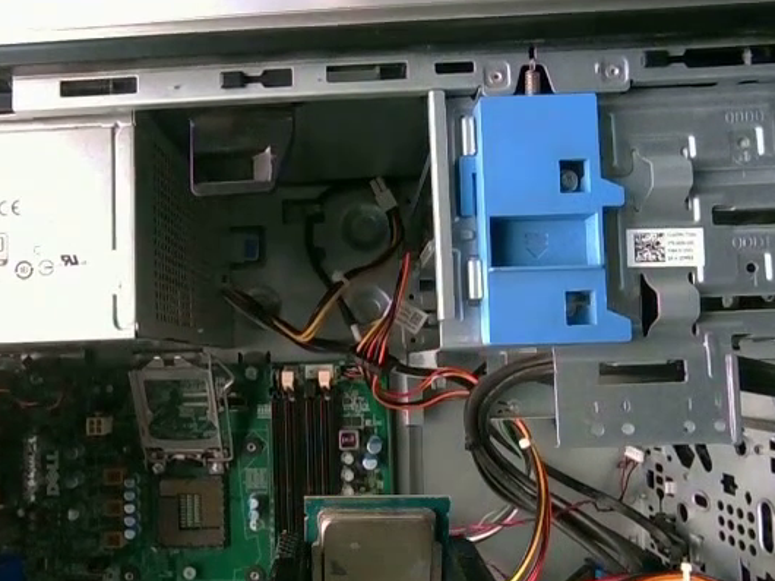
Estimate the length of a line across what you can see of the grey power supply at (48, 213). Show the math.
True size ≈ 7.9 cm
Endpoints: (47, 123), (50, 342)
Size in pixels = √((50 − 47)² + (342 − 123)²) = 219 px
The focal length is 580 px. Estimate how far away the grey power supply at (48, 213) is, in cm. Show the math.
Distance from the camera = focal length × true size / size in pixels = 580 × 7.9 / 219 = 20.9 cm
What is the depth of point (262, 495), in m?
0.34
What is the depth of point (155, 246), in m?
0.23
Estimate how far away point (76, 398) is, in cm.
34.4
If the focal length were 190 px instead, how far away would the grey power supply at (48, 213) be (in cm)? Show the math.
Distance from the camera = focal length × true size / size in pixels = 190 × 7.9 / 219 = 6.9 cm
